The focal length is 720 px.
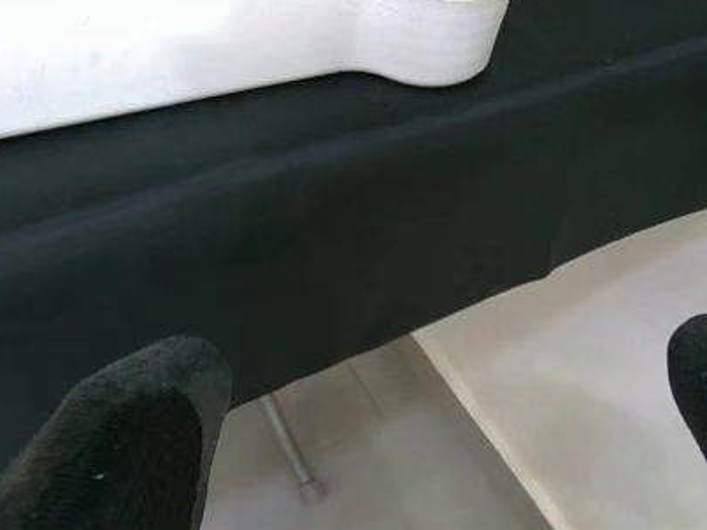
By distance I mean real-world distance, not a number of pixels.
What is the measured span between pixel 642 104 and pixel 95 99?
8.98 inches

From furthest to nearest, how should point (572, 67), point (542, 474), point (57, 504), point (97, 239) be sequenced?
point (542, 474)
point (572, 67)
point (97, 239)
point (57, 504)

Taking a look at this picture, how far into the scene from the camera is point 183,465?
0.08 meters

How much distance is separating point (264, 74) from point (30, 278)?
0.10 metres

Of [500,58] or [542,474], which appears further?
[542,474]

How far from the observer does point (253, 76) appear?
9.54 inches

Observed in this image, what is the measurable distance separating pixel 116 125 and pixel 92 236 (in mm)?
44

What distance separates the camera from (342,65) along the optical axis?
252mm

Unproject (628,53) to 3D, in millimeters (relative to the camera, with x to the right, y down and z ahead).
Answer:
(121, -93, 305)

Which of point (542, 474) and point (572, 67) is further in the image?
point (542, 474)

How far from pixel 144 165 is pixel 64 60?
3.7cm

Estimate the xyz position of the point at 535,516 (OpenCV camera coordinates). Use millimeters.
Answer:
(220, 304, 845)

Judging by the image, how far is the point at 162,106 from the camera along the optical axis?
0.781 ft

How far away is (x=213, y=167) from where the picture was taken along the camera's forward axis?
0.23 metres

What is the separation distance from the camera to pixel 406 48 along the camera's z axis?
0.807 ft

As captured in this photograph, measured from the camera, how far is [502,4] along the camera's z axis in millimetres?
243

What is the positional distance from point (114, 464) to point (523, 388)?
0.78m

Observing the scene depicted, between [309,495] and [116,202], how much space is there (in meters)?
0.73

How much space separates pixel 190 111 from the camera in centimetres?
24.1

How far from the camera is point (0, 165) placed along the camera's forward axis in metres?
0.22

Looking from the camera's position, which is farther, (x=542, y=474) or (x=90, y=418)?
(x=542, y=474)

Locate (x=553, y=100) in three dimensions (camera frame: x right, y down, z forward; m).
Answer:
(0.081, -0.066, 0.282)

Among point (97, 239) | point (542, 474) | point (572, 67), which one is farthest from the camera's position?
point (542, 474)
